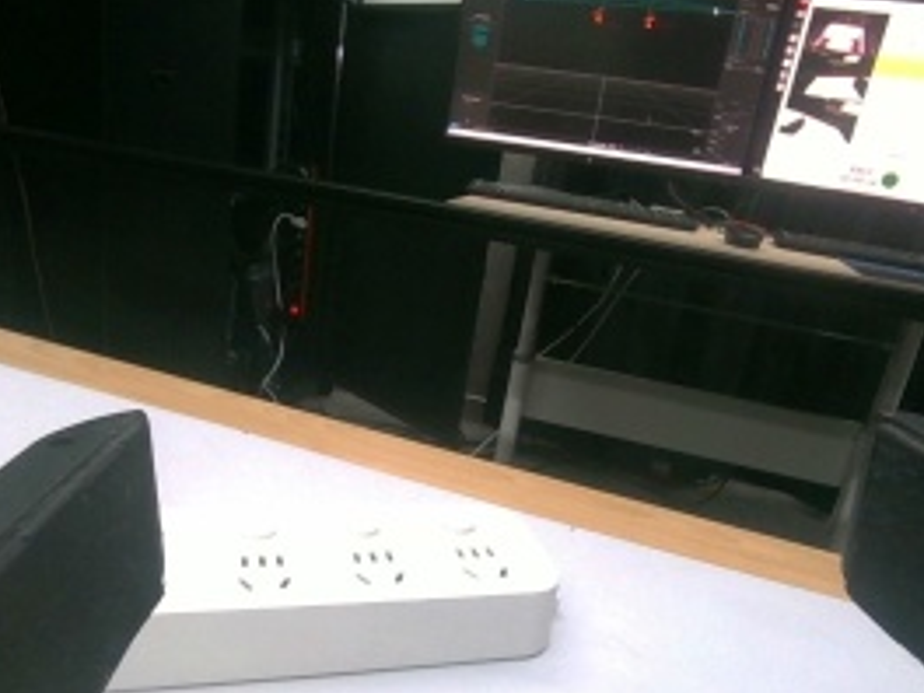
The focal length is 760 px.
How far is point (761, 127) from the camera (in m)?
1.566
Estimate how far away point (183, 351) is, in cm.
175.1
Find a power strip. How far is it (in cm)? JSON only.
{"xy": [299, 596], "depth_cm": 26.6}
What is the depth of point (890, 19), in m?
1.433
